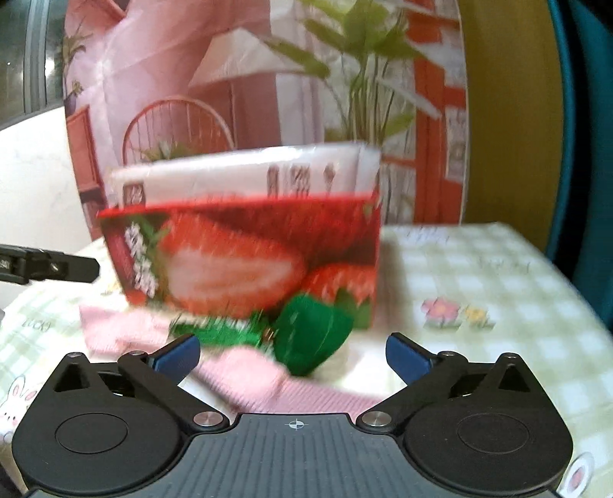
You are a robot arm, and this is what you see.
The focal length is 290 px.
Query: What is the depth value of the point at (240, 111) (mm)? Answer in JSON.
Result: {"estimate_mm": 563}
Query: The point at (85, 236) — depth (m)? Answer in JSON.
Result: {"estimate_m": 0.983}
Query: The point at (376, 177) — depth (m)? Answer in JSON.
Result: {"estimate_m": 0.211}
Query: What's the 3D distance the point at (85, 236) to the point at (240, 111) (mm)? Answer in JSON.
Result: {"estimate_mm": 906}
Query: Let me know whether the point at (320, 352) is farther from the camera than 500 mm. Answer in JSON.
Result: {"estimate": false}
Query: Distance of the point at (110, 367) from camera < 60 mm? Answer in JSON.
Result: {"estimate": false}
